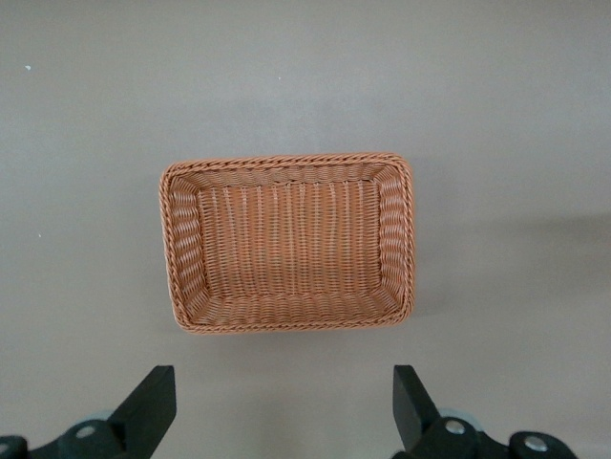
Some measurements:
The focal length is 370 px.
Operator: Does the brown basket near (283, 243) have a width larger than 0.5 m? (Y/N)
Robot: N
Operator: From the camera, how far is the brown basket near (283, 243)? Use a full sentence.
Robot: In camera coordinates, the brown basket near (283, 243) has a depth of 0.568 m.
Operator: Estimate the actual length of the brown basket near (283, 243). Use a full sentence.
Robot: The span of the brown basket near (283, 243) along its longest direction is 0.341 m.
